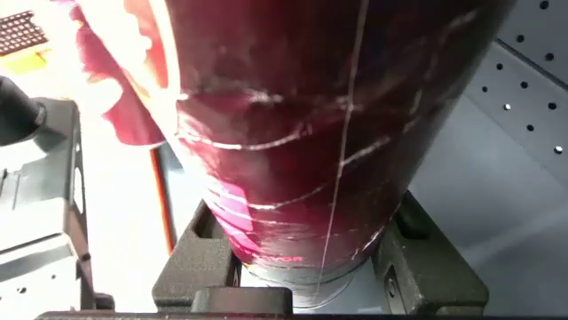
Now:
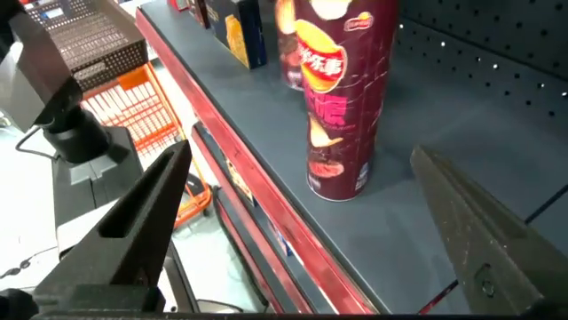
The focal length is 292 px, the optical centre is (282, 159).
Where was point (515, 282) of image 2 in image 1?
on the gripper
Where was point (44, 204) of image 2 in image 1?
hidden
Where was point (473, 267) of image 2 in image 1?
on the gripper
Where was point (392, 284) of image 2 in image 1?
out of view
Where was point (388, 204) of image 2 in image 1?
out of view
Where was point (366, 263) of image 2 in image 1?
out of view
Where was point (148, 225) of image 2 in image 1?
on the gripper
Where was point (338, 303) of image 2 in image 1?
out of view
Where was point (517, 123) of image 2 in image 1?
out of view
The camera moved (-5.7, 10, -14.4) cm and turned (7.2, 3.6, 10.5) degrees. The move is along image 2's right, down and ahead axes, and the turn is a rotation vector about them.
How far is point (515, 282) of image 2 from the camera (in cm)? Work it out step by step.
Match in image 1: it moves with the camera, so can't triangulate
Depth by eye: about 6.9 cm
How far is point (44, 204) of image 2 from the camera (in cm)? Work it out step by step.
Match in image 1: hidden, so can't triangulate
Depth by eye: about 155.2 cm
